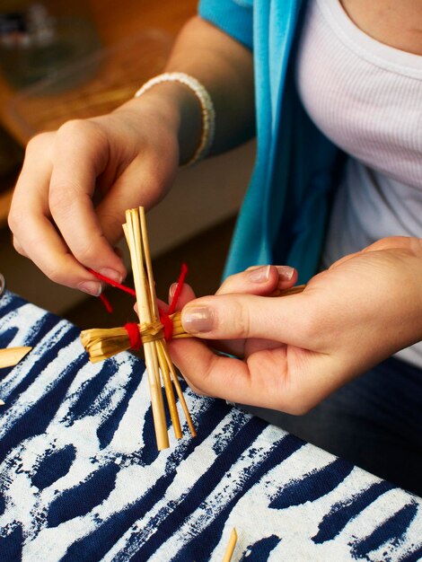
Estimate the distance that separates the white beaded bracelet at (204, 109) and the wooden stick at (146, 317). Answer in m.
0.150 meters
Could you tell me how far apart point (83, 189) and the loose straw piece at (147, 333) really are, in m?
0.071 meters
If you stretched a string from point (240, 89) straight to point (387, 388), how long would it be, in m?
0.193 meters
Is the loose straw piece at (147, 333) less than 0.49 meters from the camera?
yes
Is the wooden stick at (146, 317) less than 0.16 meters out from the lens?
no
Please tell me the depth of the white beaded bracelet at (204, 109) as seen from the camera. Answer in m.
0.434 meters
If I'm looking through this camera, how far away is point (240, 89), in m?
0.465 meters
